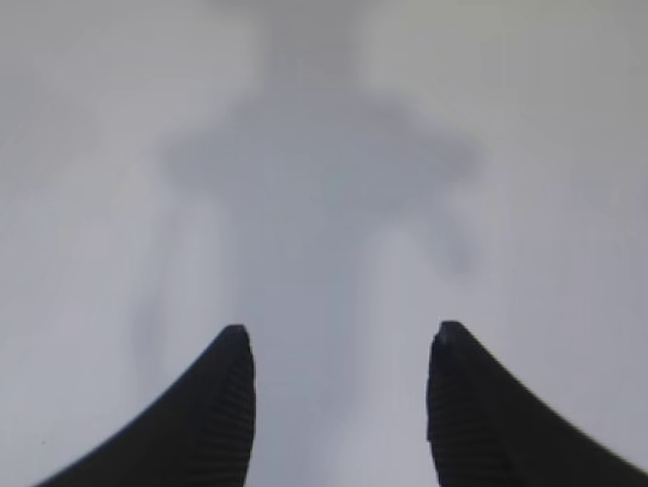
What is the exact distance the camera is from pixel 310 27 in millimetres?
323

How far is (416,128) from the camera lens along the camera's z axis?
0.315 meters

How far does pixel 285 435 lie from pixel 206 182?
14.2cm

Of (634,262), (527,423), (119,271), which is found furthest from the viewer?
(119,271)

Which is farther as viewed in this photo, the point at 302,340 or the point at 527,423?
the point at 302,340

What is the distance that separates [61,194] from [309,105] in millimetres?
146

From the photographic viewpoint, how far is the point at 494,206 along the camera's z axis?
12.16 inches

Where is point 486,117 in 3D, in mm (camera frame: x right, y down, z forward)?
(87, -68, 311)

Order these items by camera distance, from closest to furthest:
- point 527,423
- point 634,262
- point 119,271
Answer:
1. point 527,423
2. point 634,262
3. point 119,271

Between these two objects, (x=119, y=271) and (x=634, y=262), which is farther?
(x=119, y=271)

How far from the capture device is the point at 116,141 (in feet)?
1.087

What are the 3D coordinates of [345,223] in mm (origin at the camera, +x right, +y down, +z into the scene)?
(12, -11, 317)

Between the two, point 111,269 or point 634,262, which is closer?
point 634,262

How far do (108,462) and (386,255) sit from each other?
0.813 ft

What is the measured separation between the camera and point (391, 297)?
312 mm

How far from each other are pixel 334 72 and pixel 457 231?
109mm

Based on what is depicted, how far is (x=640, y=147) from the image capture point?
0.992 feet

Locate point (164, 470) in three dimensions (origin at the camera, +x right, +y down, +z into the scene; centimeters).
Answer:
(-1.9, 2.7, 7.2)

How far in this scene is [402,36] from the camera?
12.50 inches

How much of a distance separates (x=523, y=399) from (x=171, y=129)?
28.0cm

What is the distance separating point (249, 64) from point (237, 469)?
26.3 centimetres

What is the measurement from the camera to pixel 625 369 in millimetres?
298

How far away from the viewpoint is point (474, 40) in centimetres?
31.3
